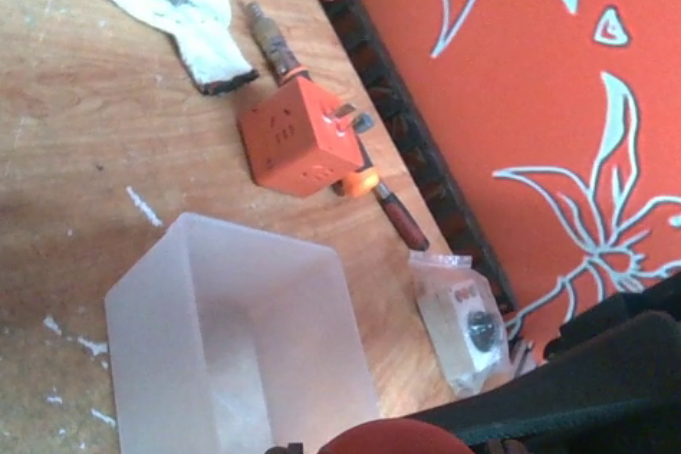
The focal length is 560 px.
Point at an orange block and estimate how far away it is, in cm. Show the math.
Location: (300, 150)
Opposite edges: (274, 95), (321, 188)
Apparent span = sqrt((321 - 274)^2 + (188 - 95)^2) = 104 px
Actual span: about 7.6 cm
Depth = focal length * actual span / apparent span = 560 * 7.6 / 104 = 40.9 cm
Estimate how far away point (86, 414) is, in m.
0.241
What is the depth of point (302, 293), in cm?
32.7
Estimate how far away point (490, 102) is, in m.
0.681
